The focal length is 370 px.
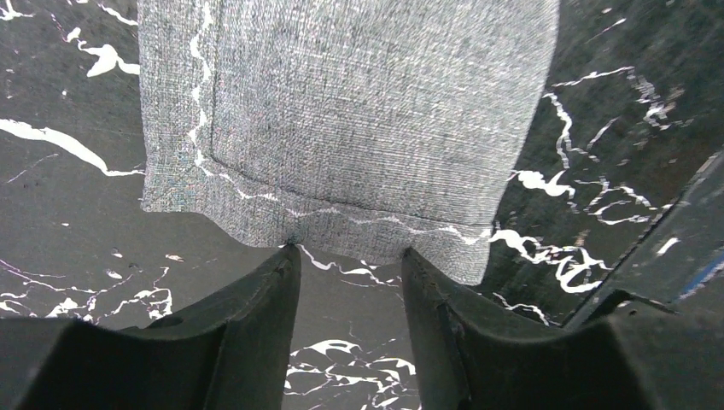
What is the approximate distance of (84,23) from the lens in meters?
0.121

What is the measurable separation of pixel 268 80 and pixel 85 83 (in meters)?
0.070

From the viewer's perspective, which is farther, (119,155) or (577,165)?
(577,165)

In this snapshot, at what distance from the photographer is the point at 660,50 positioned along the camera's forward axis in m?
0.159

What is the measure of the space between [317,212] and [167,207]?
2.60 inches

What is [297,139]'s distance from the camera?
0.396ft

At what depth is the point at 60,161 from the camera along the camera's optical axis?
0.141 m

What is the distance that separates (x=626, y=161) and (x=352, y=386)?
0.200 m

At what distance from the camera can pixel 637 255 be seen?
0.222 m

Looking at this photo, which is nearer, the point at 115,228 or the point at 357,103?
the point at 357,103

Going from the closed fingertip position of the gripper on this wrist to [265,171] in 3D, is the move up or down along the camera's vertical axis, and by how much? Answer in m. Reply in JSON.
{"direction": "up", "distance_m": 0.031}

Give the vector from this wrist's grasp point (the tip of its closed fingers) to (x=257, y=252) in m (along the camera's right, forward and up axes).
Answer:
(-0.044, 0.025, -0.003)

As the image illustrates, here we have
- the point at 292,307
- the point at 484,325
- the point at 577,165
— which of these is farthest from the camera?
the point at 577,165

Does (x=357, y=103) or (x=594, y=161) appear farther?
(x=594, y=161)

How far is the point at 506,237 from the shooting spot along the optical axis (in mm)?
196

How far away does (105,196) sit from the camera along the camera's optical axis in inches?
5.89

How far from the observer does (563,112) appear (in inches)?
6.53

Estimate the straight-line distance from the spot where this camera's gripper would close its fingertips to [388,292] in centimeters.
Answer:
6.1

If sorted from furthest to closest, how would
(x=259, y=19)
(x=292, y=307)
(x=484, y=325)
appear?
(x=292, y=307), (x=259, y=19), (x=484, y=325)

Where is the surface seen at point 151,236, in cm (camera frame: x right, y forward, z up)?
(-9.0, 16.1, -1.2)

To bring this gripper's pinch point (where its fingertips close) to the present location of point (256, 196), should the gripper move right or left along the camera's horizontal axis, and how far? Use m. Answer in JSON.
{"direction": "left", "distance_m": 0.033}

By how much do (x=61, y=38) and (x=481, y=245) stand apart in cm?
16.6

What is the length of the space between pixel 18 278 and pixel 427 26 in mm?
197

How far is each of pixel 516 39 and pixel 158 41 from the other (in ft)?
0.394

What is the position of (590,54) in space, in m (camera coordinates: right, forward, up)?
(0.100, 0.155, 0.065)

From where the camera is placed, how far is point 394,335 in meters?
0.217

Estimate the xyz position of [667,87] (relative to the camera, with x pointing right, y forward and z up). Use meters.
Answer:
(0.144, 0.169, 0.056)
